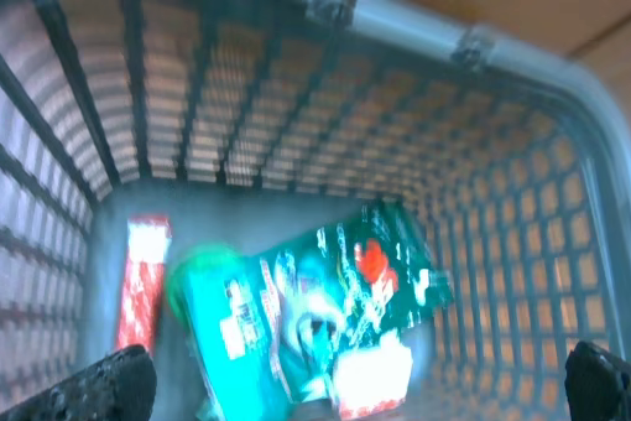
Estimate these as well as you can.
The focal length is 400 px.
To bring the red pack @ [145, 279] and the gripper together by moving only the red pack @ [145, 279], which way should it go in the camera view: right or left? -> right
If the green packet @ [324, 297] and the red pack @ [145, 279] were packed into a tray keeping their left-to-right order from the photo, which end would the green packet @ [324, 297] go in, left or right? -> right
